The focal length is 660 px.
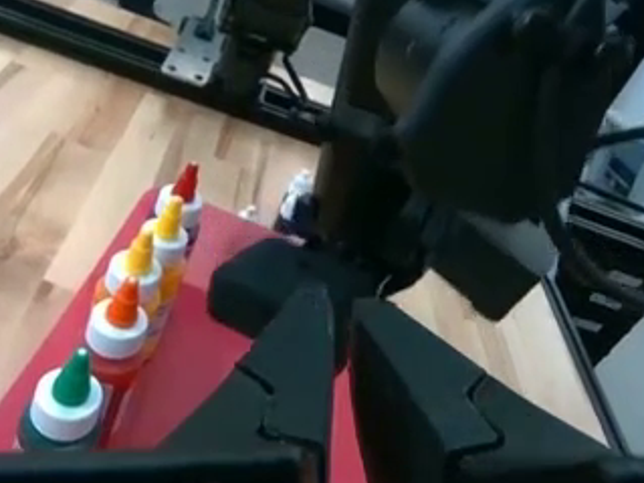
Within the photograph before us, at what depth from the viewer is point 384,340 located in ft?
0.28

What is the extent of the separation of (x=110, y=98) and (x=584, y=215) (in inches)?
22.98

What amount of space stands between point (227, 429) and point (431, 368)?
27 mm

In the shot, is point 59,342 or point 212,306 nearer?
point 212,306

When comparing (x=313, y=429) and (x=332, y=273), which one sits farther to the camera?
(x=332, y=273)

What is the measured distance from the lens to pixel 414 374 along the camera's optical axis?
0.07 m

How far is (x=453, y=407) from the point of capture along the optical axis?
68 mm

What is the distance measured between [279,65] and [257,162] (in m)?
0.21

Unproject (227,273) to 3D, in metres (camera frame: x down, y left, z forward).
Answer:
(0.012, 0.037, 0.253)

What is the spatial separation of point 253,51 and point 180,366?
0.39 m

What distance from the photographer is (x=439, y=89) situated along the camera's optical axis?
19.1 centimetres

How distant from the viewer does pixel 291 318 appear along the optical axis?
0.09m

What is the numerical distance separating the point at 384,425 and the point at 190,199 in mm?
321

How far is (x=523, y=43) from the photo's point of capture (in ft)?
0.61

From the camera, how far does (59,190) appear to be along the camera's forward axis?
50.6 centimetres

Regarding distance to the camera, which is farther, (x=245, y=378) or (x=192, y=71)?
(x=192, y=71)

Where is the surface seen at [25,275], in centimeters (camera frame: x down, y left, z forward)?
(2.3, 19.9, 42.8)

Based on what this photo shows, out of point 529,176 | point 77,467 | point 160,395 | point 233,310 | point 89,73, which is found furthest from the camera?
point 89,73

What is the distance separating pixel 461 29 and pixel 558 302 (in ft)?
1.77

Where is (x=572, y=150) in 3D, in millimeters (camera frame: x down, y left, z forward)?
(-29, -78, 208)

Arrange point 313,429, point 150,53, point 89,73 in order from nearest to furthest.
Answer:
point 313,429, point 89,73, point 150,53

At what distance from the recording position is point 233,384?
70mm

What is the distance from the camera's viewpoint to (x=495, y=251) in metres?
0.29
